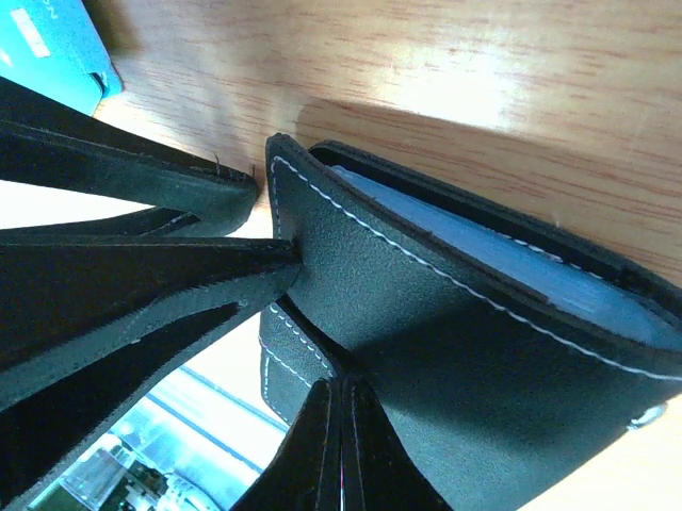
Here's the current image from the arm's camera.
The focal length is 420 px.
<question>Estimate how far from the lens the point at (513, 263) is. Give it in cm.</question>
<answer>Depth: 6.5 centimeters.</answer>
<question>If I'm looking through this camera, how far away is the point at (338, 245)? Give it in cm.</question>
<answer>It's 7.8 centimeters away.</answer>
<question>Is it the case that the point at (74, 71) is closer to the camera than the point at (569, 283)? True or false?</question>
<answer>false</answer>
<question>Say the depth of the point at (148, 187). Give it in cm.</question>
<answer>Approximately 8.3 centimeters.</answer>
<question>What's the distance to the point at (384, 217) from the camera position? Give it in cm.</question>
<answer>6.9 centimeters or so.</answer>
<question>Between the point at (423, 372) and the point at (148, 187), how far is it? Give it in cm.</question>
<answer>I get 6.5 centimeters.</answer>
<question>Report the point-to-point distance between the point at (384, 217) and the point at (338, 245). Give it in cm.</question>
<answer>That's roughly 1.3 centimeters.</answer>
